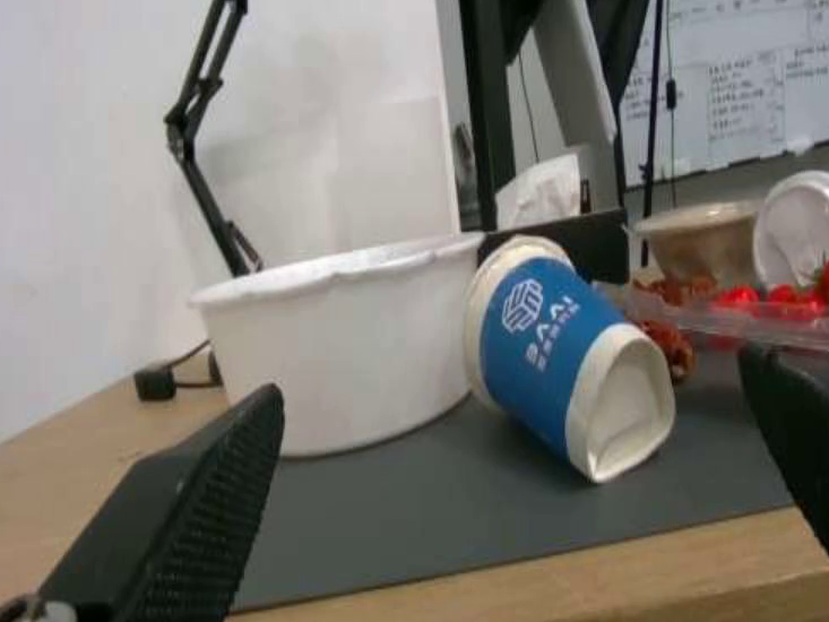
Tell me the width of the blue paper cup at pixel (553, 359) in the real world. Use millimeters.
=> 74 millimeters.
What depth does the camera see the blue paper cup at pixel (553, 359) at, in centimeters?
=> 27.7 centimeters.
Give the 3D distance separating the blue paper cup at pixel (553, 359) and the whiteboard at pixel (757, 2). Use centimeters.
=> 278.1 centimeters.
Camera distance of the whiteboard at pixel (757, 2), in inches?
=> 96.9 inches.
